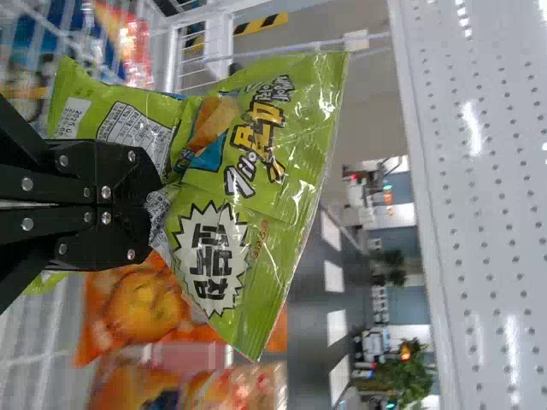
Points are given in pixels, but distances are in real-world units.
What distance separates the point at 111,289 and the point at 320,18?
1943mm

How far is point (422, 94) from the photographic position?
391mm

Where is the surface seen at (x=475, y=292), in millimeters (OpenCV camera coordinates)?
(190, 86, 321)

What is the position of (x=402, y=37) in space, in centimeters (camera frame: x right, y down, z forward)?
(15.7, -20.9, 41.9)

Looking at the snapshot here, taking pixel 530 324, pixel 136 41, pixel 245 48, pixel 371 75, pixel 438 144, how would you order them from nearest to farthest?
pixel 530 324 < pixel 438 144 < pixel 136 41 < pixel 371 75 < pixel 245 48

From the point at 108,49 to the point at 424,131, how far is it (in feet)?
1.408

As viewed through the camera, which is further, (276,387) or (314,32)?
(314,32)

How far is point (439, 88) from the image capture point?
1.270 ft

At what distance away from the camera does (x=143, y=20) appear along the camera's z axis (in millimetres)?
523

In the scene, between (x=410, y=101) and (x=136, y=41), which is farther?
(x=136, y=41)

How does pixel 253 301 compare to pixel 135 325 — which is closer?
pixel 253 301

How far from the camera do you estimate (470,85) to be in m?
0.376

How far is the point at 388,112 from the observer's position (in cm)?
178.2

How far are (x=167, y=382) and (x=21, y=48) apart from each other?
0.460 m

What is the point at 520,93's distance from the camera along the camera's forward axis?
35.8 cm

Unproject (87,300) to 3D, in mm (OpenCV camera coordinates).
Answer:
(-195, 100, 343)

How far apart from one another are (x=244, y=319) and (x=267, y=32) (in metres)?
2.132

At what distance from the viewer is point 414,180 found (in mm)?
367

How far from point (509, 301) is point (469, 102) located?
0.212m

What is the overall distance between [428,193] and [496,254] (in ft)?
0.284

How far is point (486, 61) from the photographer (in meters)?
0.379

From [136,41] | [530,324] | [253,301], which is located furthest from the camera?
[136,41]

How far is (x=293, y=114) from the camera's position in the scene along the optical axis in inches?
6.41
